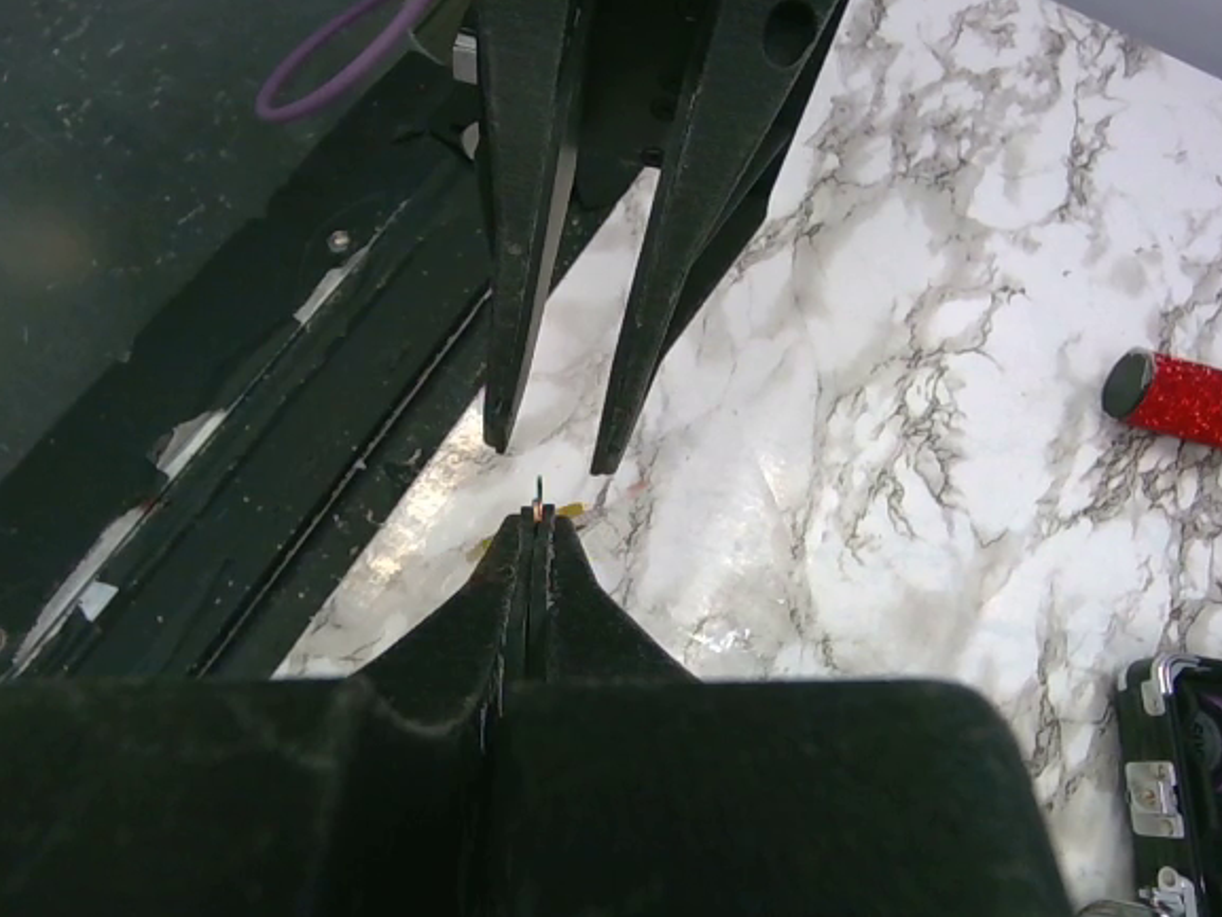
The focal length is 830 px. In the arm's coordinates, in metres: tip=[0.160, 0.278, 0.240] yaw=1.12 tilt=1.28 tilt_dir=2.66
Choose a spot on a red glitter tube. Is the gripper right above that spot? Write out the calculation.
Red glitter tube: pixel (1163, 394)
Spot straight below the gripper: (496, 682)
Gap right in the picture: about 0.324 m
Gap up in the picture: about 0.134 m
Picture right, in the arm's axes = (cos(yaw), sin(yaw)) = (cos(1.12), sin(1.12)) = (0.436, 0.900)
Picture up, in the arm's axes = (-sin(yaw), cos(yaw)) = (-0.900, 0.436)
Move = gap right * picture right + gap up * picture up = 0.324 * (0.436, 0.900) + 0.134 * (-0.900, 0.436) = (0.021, 0.350) m
New position = tip + move = (0.160, 0.278) + (0.021, 0.350) = (0.181, 0.628) m
Distance to move = sqrt(0.021^2 + 0.350^2) = 0.351 m
Lined up (within 0.02 m)? 0.351 >= 0.02, so no
